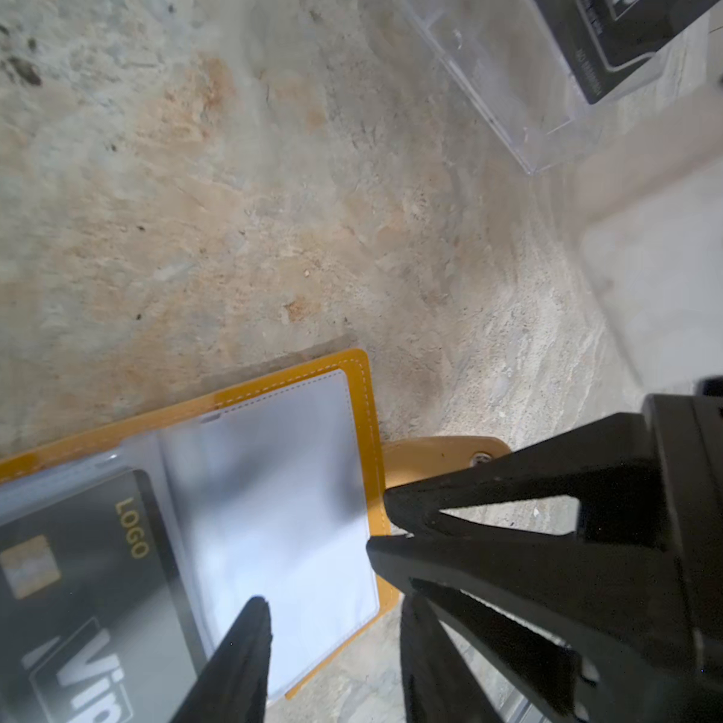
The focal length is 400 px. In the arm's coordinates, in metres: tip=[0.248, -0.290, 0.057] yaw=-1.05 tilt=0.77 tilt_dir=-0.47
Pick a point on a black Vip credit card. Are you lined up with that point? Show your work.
Black Vip credit card: at (39, 623)
Spot straight below the gripper: (256, 544)
Error right in the picture ≈ -0.055 m
Error up in the picture ≈ -0.001 m
Picture right, in the arm's axes = (cos(yaw), sin(yaw)) = (cos(-1.05), sin(-1.05)) = (0.498, -0.867)
Picture up, in the arm's axes = (-sin(yaw), cos(yaw)) = (0.867, 0.498)
Move = error right × picture right + error up × picture up = -0.055 × (0.498, -0.867) + (-0.001) × (0.867, 0.498) = (-0.028, 0.047) m
Goal = tip + move = (0.248, -0.290) + (-0.028, 0.047) = (0.220, -0.243) m
Distance to move = √((-0.028)² + 0.047²) = 0.055 m
Lined up (within 0.02 m)? 0.055 ≥ 0.02, so no
